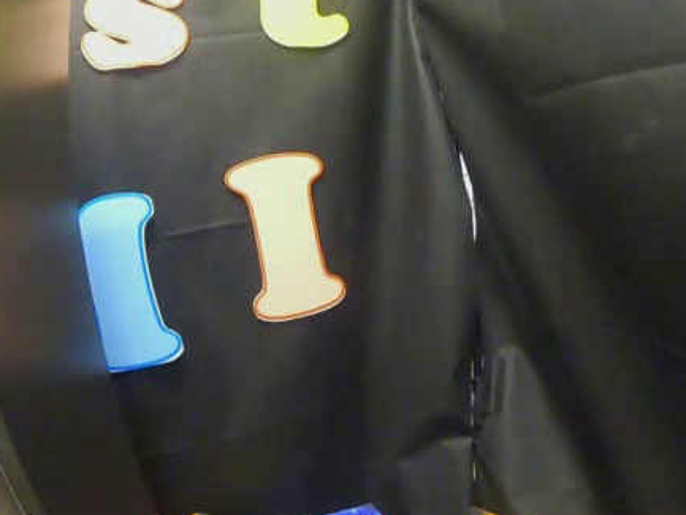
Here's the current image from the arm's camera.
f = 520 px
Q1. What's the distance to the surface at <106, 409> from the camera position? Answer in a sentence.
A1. The surface at <106, 409> is at a depth of 0.491 m.

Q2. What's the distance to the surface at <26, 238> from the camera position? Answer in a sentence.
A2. The surface at <26, 238> is at a depth of 0.347 m.

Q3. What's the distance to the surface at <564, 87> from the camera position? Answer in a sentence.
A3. The surface at <564, 87> is at a depth of 0.600 m.

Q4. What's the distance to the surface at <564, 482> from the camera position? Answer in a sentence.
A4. The surface at <564, 482> is at a depth of 0.735 m.

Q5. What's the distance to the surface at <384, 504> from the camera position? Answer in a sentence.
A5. The surface at <384, 504> is at a depth of 0.947 m.

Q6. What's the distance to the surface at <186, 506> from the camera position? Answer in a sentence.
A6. The surface at <186, 506> is at a depth of 0.773 m.

